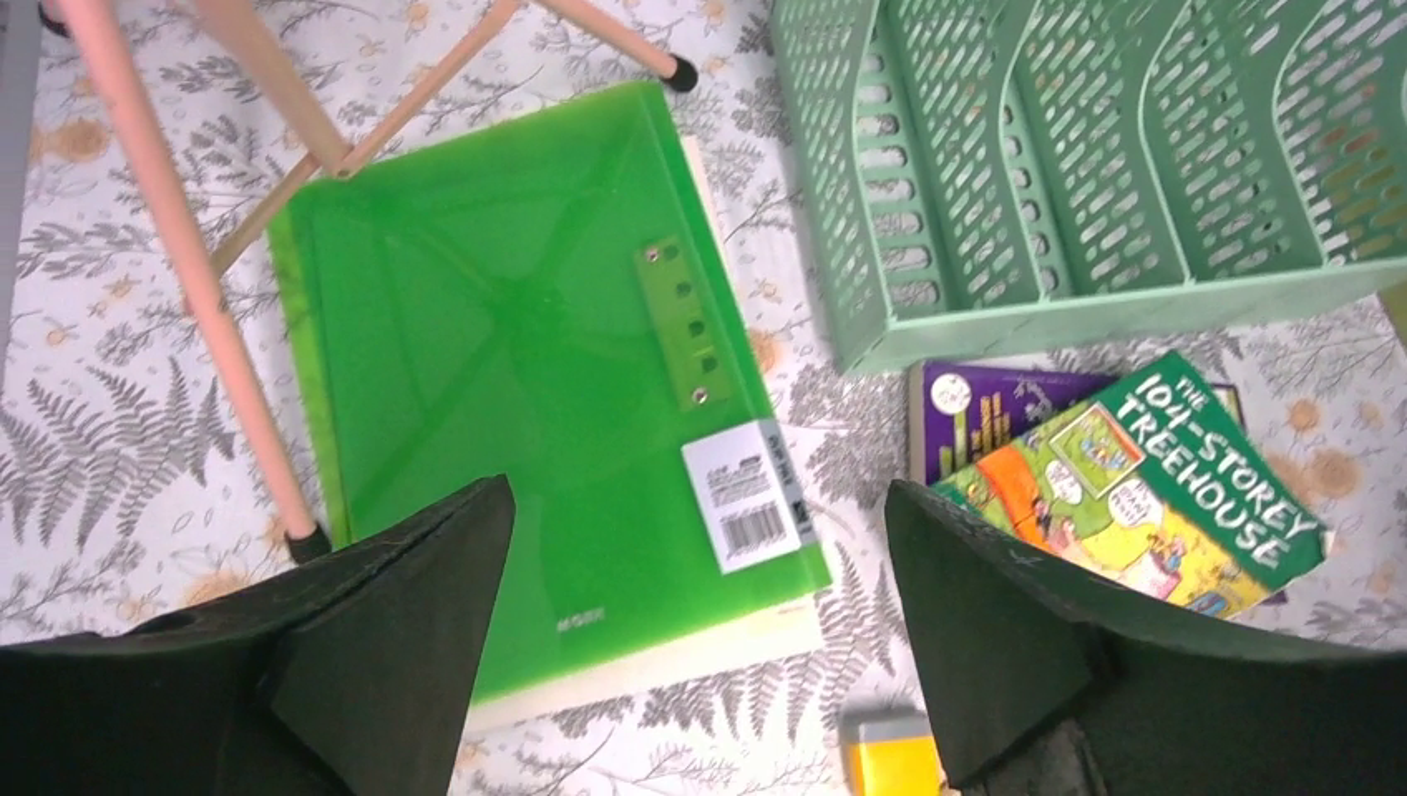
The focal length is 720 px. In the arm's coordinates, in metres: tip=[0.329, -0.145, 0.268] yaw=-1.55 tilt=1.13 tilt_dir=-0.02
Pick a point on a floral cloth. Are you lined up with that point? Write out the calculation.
Floral cloth: pixel (143, 531)
Spot straight below the gripper: (661, 554)
Offset right in the image ≈ -0.277 m
Offset up in the image ≈ 0.010 m
Image right, in the arm's axes = (cos(yaw), sin(yaw)) = (cos(-1.55), sin(-1.55)) = (0.021, -1.000)
Image up, in the arm's axes = (-sin(yaw), cos(yaw)) = (1.000, 0.021)
Move = offset right × image right + offset up × image up = -0.277 × (0.021, -1.000) + 0.010 × (1.000, 0.021) = (0.004, 0.277) m
Goal = tip + move = (0.329, -0.145) + (0.004, 0.277) = (0.333, 0.132) m
Length of the move = √(0.004² + 0.277²) = 0.277 m
Lined up (within 0.02 m)? 0.277 ≥ 0.02, so no
